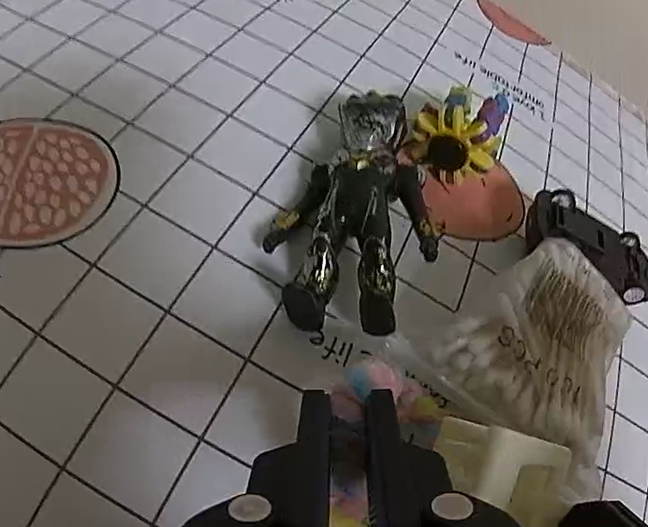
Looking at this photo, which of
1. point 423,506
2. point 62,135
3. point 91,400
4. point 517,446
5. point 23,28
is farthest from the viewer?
point 23,28

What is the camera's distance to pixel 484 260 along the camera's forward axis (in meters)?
0.213

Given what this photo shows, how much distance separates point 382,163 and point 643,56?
0.326 metres

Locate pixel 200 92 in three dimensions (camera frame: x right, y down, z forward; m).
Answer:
(-0.052, -0.071, 0.210)

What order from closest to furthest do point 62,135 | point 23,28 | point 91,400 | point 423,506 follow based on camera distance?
point 423,506 < point 91,400 < point 62,135 < point 23,28

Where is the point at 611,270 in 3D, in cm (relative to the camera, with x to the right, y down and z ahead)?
(12.3, 0.3, 20.4)

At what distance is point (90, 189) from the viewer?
6.72 inches

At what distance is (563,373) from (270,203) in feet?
0.389

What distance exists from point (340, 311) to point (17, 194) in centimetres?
12.0

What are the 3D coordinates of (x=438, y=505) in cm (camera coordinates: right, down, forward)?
(1.8, 3.9, 7.8)

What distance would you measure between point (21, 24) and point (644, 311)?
0.337 metres

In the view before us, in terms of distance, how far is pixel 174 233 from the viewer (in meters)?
0.173

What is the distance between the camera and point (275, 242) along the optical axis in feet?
0.591

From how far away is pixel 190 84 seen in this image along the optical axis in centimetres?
21.2

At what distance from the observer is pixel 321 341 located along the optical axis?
6.70 inches

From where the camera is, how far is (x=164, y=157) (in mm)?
188

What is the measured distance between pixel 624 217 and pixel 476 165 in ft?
0.409

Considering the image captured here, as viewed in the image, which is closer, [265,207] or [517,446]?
[517,446]

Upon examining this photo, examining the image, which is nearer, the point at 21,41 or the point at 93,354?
the point at 93,354

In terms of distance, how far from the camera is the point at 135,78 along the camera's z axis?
0.203 m

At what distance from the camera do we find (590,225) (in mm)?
211

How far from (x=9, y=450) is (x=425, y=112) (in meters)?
0.197

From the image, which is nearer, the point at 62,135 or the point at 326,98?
the point at 62,135
